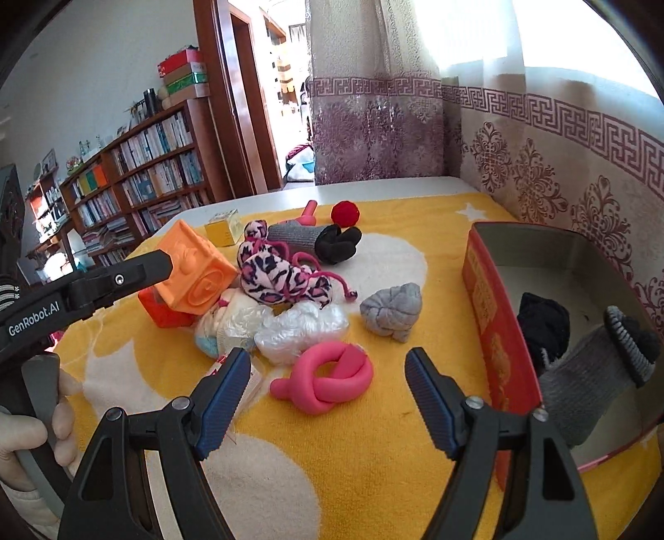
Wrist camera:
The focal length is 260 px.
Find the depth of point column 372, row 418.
~15.3 centimeters
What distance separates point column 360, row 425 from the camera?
~15.1 centimeters
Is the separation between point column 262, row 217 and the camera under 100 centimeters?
Yes
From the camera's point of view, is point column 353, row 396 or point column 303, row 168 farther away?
Point column 303, row 168
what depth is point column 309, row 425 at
~15.5 centimeters
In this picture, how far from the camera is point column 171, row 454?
~4.8 centimeters
